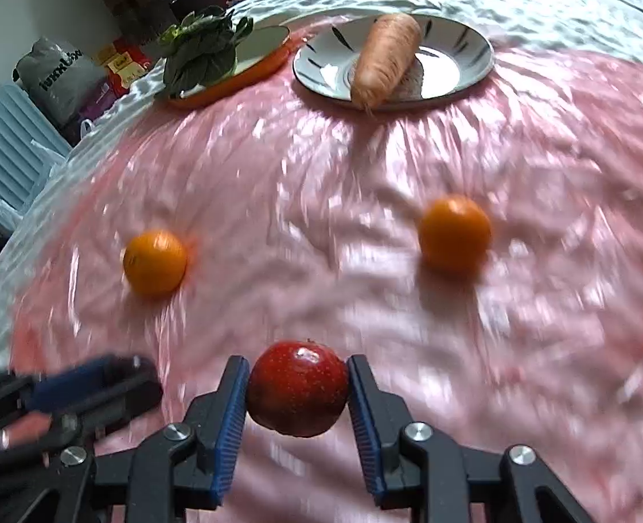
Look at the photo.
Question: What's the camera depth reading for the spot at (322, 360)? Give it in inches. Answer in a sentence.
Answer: It's 4.2 in away.

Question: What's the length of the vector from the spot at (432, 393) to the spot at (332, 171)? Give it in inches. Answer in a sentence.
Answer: I'd say 5.8 in.

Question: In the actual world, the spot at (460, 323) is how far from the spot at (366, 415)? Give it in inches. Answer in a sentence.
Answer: My estimate is 3.4 in.

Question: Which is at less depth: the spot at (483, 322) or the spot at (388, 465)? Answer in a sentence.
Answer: That would be the spot at (388, 465).

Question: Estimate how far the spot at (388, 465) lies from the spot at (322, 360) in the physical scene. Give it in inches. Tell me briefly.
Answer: Estimated: 1.6 in.

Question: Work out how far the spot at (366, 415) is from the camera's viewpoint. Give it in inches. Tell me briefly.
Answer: Approximately 3.4 in.

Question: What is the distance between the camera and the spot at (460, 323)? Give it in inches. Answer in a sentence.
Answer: I'd say 6.0 in.

